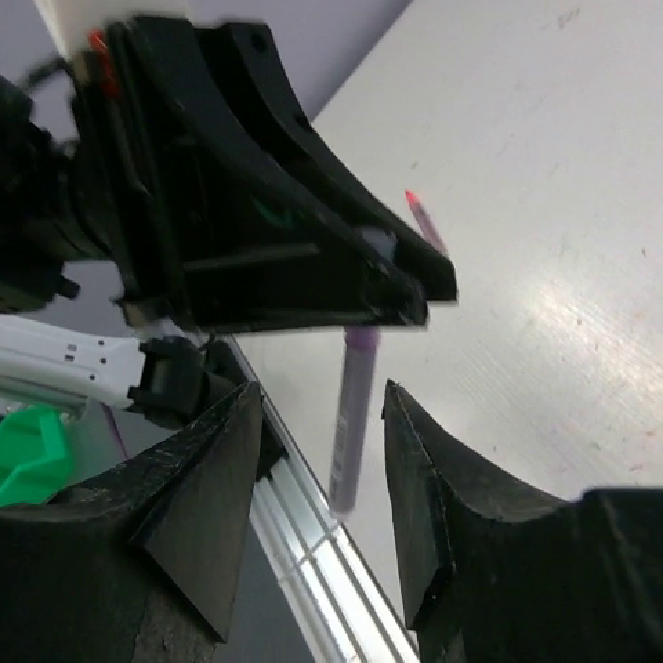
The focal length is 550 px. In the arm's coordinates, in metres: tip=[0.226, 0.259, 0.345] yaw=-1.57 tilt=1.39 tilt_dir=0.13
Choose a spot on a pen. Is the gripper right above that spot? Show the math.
Pen: pixel (354, 415)
Where the gripper would land: (607, 527)
Error right in the image ≈ -0.017 m
Error up in the image ≈ 0.009 m
Image right, in the arm's axes = (cos(yaw), sin(yaw)) = (cos(-1.57), sin(-1.57)) = (0.001, -1.000)
Image up, in the arm's axes = (-sin(yaw), cos(yaw)) = (1.000, 0.001)
Move = error right · image right + error up · image up = -0.017 · (0.001, -1.000) + 0.009 · (1.000, 0.001) = (0.009, 0.017) m
New position = tip + move = (0.226, 0.259) + (0.009, 0.017) = (0.235, 0.276) m
Length of the move = √(0.009² + 0.017²) = 0.019 m
Lined up (within 0.02 m)? 0.019 < 0.02, so yes
